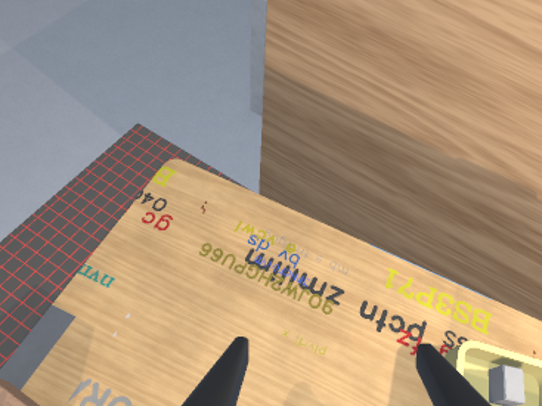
line length the block at pixel (505, 386) to pixel (327, 219): 67.3 cm
the block at pixel (505, 386) observed depth: 34.0 cm
distance between the tray at pixel (539, 397) and pixel (22, 210): 146.8 cm
the tray at pixel (539, 397) depth from viewpoint: 36.0 cm
